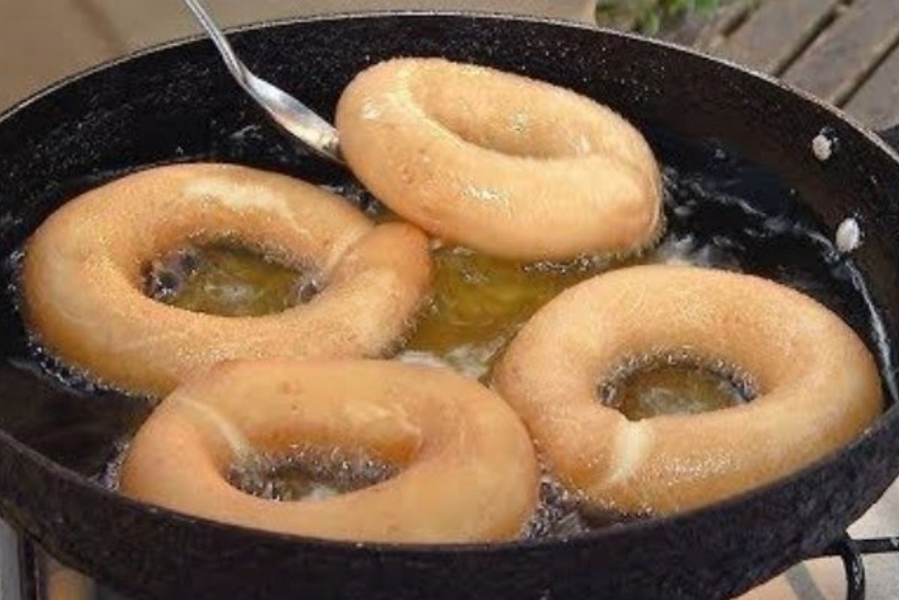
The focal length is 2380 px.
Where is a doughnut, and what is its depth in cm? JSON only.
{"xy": [350, 418], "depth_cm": 66.6}
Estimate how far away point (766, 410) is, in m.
0.68
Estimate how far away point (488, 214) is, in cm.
74.0
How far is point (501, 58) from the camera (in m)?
0.84
